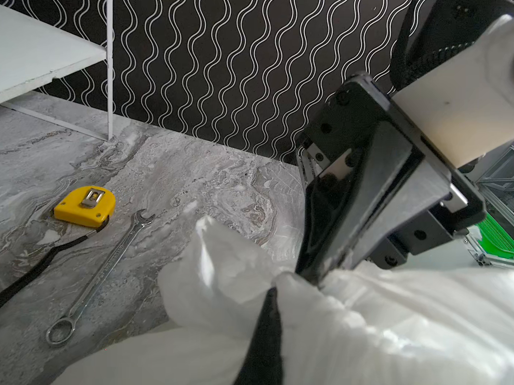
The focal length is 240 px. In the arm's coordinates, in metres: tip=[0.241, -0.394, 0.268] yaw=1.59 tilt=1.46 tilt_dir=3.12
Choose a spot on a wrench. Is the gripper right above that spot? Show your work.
Wrench: pixel (66, 324)
Spot straight below the gripper: (284, 304)
Gap right in the picture ~ -0.151 m
Gap up in the picture ~ 0.080 m, after correcting for the viewing angle (in raw pixels, the point is below the landing spot)
Picture right, in the arm's axes = (cos(yaw), sin(yaw)) = (cos(1.59), sin(1.59)) = (-0.019, 1.000)
Picture up, in the arm's axes = (-sin(yaw), cos(yaw)) = (-1.000, -0.019)
Move = gap right * picture right + gap up * picture up = -0.151 * (-0.019, 1.000) + 0.080 * (-1.000, -0.019) = (-0.077, -0.153) m
New position = tip + move = (0.241, -0.394) + (-0.077, -0.153) = (0.164, -0.547) m
Distance to move = sqrt((-0.077)**2 + (-0.153)**2) = 0.171 m
Lined up (within 0.02 m)? 0.171 >= 0.02, so no
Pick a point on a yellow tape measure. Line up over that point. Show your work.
Yellow tape measure: pixel (87, 205)
Spot straight below the gripper: (284, 304)
Gap right in the picture ~ -0.203 m
Gap up in the picture ~ 0.203 m
Picture right, in the arm's axes = (cos(yaw), sin(yaw)) = (cos(1.59), sin(1.59)) = (-0.019, 1.000)
Picture up, in the arm's axes = (-sin(yaw), cos(yaw)) = (-1.000, -0.019)
Move = gap right * picture right + gap up * picture up = -0.203 * (-0.019, 1.000) + 0.203 * (-1.000, -0.019) = (-0.199, -0.207) m
New position = tip + move = (0.241, -0.394) + (-0.199, -0.207) = (0.042, -0.601) m
Distance to move = sqrt((-0.199)**2 + (-0.207)**2) = 0.287 m
Lined up before moving (within 0.02 m)? 0.287 >= 0.02, so no
